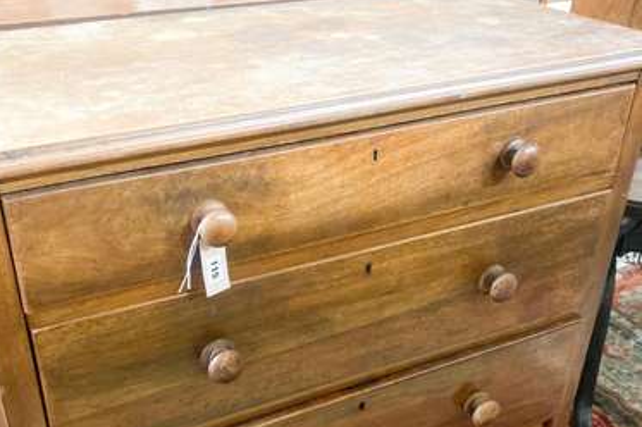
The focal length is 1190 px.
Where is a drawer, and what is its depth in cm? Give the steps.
Position in the image: (303, 195)
Edge pixels: (14, 257), (623, 128)
Span in the image = √((623 − 14)² + (257 − 128)²) = 623 px
Real span ≈ 81.3 cm
Distance = focal length × real span ÷ span in the image = 1190 × 81.3 ÷ 623 = 155.3 cm
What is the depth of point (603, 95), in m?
1.683
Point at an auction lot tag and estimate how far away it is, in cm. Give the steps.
Position in the image: (214, 269)
Edge pixels: (209, 245), (219, 293)
Span in the image = √((219 − 209)² + (293 − 245)²) = 49 px
Real span ≈ 6.3 cm
Distance = focal length × real span ÷ span in the image = 1190 × 6.3 ÷ 49 = 153.0 cm
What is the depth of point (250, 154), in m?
1.501
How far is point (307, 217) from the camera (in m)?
1.575
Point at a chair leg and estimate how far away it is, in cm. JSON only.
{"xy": [592, 360], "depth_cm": 241.5}
